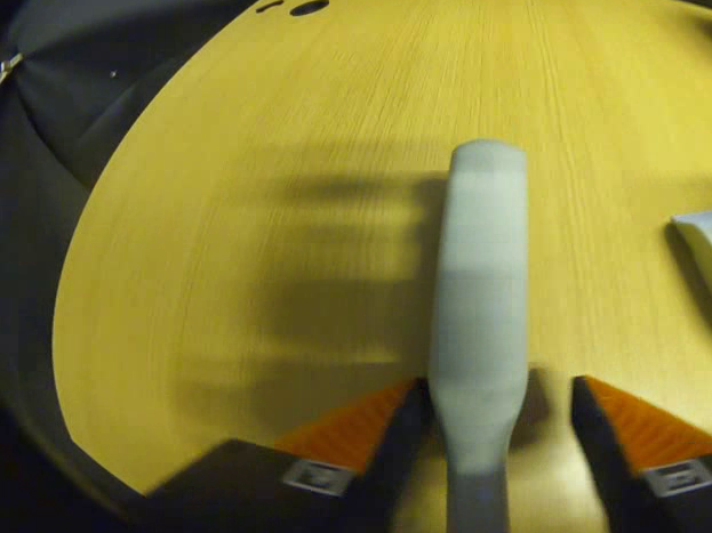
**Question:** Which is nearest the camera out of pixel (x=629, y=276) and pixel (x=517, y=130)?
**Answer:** pixel (x=629, y=276)

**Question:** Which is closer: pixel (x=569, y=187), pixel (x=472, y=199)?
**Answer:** pixel (x=472, y=199)

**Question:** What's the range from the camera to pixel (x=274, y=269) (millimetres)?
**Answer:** roughly 213 mm

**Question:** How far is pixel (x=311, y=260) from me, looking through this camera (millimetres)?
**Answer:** roughly 208 mm

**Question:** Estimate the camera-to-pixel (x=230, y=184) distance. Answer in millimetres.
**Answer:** roughly 253 mm

